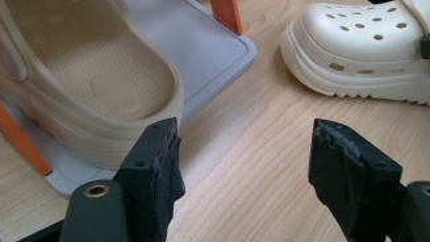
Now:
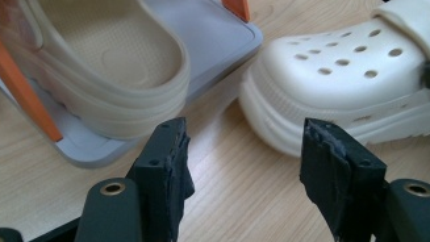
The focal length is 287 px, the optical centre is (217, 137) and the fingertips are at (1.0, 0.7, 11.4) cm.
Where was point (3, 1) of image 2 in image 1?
out of view
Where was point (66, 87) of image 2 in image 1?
[52, 118]
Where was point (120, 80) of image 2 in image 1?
[110, 108]
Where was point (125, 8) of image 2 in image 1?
[113, 29]
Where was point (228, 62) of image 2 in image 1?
[222, 78]
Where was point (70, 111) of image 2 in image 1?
[59, 141]
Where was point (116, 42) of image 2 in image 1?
[105, 66]
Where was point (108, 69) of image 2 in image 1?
[98, 96]
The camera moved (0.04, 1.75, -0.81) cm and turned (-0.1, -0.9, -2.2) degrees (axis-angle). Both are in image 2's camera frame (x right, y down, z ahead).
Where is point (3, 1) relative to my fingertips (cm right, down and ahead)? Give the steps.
Same point in image 1: out of view, so can't triangulate
Depth by eye ≈ 17.8 cm
Right of the camera = (x − centre x) × depth / focal length = (3 − 217) × 17.8 / 287 = -13.3 cm
Down from the camera = (y − centre y) × depth / focal length = (1 − 137) × 17.8 / 287 = -8.4 cm
Offset = (right, down, depth) − fingertips = (-13.3, -8.4, 17.8) − (1.0, 0.7, 11.4) = (-14.3, -9.1, 6.4) cm
Is that point where the fingertips would close? no
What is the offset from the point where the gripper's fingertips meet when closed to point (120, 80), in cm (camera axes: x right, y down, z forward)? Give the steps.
Same point in image 1: (110, 108)
Lens distortion: small
Corrected for the turn = (110, 108) rotated by (0.1, 0.9, 2.2) degrees = (116, 104)
Shift in y = 104 − 80 = 24 px
Pixels from centre = 104 − 137 = -33 px
Depth = (focal length × move down − pixels from centre × move ahead) / shift = (287 × 1.75 − (-33) × (-0.81)) / 24 = (502.25 − 26.73) / 24 = 475.52 / 24 = 19.8 cm
Right of the camera = (x − centre x) × depth / focal length = (120 − 217) × 19.8 / 287 = -6.7 cm
Down from the camera = (y − centre y) × depth / focal length = (80 − 137) × 19.8 / 287 = -3.9 cm
Offset = (right, down, depth) − fingertips = (-6.7, -3.9, 19.8) − (1.0, 0.7, 11.4) = (-7.7, -4.6, 8.4) cm
Is that point where the fingertips would close? no
